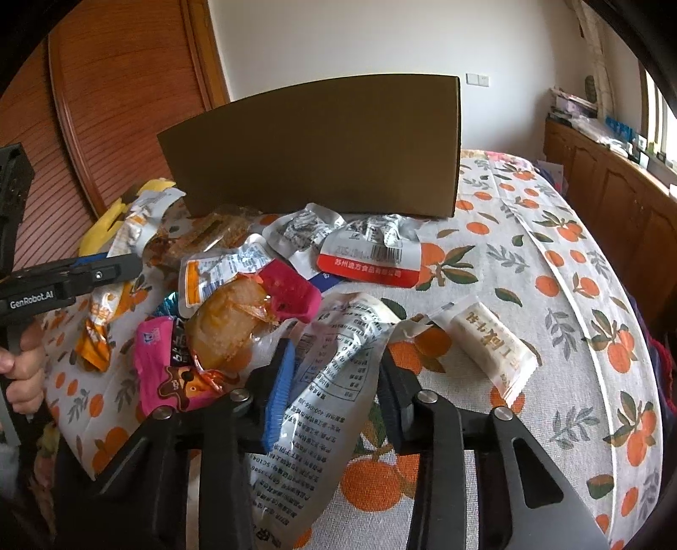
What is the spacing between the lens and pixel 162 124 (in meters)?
0.71

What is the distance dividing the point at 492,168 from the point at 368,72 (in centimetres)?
174.5

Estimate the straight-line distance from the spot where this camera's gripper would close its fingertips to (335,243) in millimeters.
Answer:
76

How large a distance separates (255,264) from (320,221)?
64 millimetres

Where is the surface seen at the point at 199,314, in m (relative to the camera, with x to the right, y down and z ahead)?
(-0.070, 0.019, 0.126)

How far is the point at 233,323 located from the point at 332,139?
0.15 m

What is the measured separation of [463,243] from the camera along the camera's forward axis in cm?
18.3

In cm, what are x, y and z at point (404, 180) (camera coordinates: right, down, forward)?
(6.0, -8.1, 19.6)

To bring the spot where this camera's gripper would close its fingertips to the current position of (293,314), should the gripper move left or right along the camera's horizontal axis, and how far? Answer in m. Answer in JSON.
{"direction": "left", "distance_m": 0.020}

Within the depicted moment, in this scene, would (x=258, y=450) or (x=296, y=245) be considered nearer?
(x=258, y=450)

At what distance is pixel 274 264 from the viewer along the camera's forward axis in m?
0.15

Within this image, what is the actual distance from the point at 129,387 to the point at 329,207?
22.5 cm

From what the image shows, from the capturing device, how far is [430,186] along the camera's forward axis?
0.630 feet

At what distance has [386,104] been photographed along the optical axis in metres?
0.15

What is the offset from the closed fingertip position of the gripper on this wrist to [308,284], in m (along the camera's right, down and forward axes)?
(-0.013, -0.034, 0.001)

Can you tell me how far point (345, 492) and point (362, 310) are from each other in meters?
0.08

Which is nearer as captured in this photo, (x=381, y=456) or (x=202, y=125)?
(x=381, y=456)

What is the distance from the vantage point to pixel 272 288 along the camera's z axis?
0.14m

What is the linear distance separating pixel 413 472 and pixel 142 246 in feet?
0.72

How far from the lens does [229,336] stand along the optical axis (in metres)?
0.12

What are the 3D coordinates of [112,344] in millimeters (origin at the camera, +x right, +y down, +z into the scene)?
(-186, 55, 158)

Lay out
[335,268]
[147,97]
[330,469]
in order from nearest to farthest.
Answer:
[330,469], [335,268], [147,97]

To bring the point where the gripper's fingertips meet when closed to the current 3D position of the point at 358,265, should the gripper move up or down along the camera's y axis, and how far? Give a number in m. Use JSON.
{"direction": "up", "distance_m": 0.046}

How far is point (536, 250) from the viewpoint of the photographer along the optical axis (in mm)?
164

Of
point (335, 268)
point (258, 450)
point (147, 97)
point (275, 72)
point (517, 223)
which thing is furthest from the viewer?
point (275, 72)

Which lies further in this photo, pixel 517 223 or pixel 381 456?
pixel 517 223

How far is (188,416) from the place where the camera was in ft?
0.22
